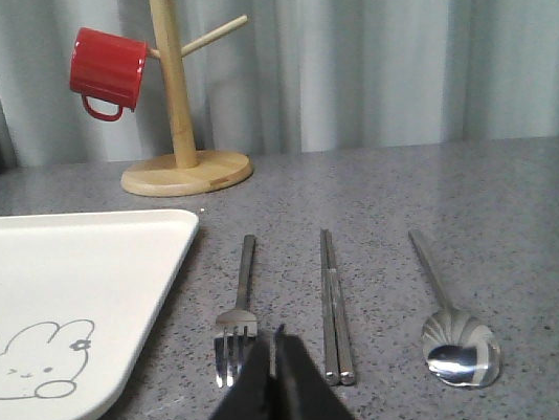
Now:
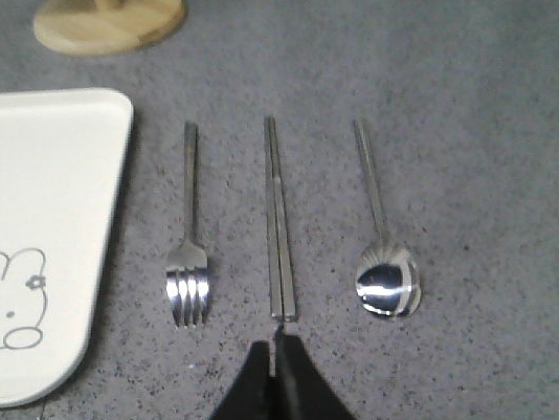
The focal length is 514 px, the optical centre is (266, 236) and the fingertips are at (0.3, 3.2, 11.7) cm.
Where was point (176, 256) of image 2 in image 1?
[225, 317]
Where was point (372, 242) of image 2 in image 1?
[434, 313]
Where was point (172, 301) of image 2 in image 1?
[216, 361]
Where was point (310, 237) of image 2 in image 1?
[369, 316]
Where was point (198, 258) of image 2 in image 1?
[247, 319]
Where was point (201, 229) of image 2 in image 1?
[254, 308]
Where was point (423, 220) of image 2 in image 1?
[493, 305]
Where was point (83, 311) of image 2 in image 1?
[121, 365]
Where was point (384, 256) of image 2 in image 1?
[451, 324]
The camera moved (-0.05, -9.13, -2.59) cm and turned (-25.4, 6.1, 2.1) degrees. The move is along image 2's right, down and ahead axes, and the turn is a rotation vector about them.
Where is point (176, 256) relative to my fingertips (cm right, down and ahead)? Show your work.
Match in image 1: (225, 317)
Lens distortion: small
With the camera's turn undone = (225, 317) rotated by (25.4, -6.1, -2.1) degrees = (165, 86)
Shift in y = 86 - 256 = -170 px
Pixels from centre = 86 - 236 = -150 px
Depth = (focal length · move down - pixels from centre · move ahead) / shift = (514 · (-9.13) - (-150) · (-2.59)) / (-170) = (-4692.82 - 388.5) / (-170) = -5081.32 / (-170) = 29.9 cm
Right of the camera = (x - centre x) · depth / focal length = (176 - 266) · 29.9 / 514 = -5.2 cm
Down from the camera = (y - centre y) · depth / focal length = (256 - 236) · 29.9 / 514 = 1.2 cm
Offset = (right, down, depth) - fingertips = (-5.2, 1.2, 29.9) - (0.3, 3.2, 11.7) = (-5.5, -2.0, 18.2) cm
Would closing now pinch that exact spot? no
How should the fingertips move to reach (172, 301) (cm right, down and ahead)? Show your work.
Match in image 1: (216, 361)
Lens distortion: small
With the camera's turn undone = (216, 361) rotated by (25.4, -6.1, -2.1) degrees = (160, 132)
Shift in y = 132 - 301 = -169 px
Pixels from centre = 132 - 236 = -104 px
Depth = (focal length · move down - pixels from centre · move ahead) / shift = (514 · (-9.13) - (-104) · (-2.59)) / (-169) = (-4692.82 - 269.36) / (-169) = -4962.18 / (-169) = 29.4 cm
Right of the camera = (x - centre x) · depth / focal length = (172 - 266) · 29.4 / 514 = -5.4 cm
Down from the camera = (y - centre y) · depth / focal length = (301 - 236) · 29.4 / 514 = 3.7 cm
Offset = (right, down, depth) - fingertips = (-5.4, 3.7, 29.4) - (0.3, 3.2, 11.7) = (-5.7, 0.5, 17.7) cm
Would closing now pinch that exact spot? no
